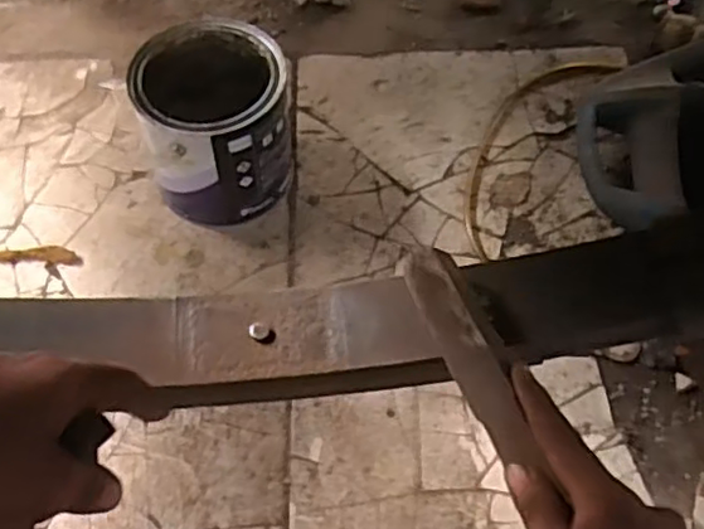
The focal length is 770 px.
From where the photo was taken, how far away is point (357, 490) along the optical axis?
68.1 cm

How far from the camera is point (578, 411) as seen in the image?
0.718m

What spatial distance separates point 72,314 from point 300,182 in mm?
387

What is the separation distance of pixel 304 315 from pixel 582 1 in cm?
63.4

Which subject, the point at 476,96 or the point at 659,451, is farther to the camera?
the point at 476,96

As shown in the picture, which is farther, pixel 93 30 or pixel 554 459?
pixel 93 30

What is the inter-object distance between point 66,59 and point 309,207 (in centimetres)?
35.4

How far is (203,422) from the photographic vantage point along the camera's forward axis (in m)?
0.705

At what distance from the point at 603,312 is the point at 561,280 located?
1.27 inches

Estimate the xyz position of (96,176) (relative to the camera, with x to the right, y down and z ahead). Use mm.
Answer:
(-275, -94, 823)

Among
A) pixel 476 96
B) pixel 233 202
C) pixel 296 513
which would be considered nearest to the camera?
pixel 296 513

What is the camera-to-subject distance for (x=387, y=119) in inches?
33.91

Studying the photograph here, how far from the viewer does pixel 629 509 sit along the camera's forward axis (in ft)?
1.166

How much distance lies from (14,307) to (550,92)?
632mm

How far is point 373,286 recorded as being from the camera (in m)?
0.499

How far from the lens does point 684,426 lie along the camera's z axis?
72.2 centimetres

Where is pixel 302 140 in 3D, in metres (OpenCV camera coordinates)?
(-0.054, -0.136, 0.842)

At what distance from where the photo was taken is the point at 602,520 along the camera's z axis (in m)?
0.355

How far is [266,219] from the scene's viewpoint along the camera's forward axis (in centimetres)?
79.8

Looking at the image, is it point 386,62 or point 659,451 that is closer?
point 659,451

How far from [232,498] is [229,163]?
300 millimetres

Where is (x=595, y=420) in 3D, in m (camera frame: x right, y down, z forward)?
(0.222, 0.142, 0.714)

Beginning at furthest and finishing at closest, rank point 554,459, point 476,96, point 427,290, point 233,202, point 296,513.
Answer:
1. point 476,96
2. point 233,202
3. point 296,513
4. point 427,290
5. point 554,459
